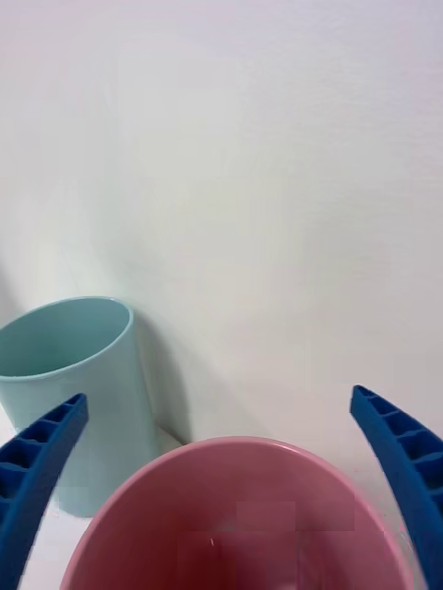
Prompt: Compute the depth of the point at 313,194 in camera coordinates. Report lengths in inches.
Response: approximately 9.4 in

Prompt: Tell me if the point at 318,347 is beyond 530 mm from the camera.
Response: no

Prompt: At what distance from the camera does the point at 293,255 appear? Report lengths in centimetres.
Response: approximately 27.0 cm

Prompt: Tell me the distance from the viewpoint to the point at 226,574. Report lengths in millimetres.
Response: approximately 278 mm

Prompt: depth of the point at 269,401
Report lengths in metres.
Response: approximately 0.356 m

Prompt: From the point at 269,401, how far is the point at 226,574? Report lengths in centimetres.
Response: approximately 14.4 cm

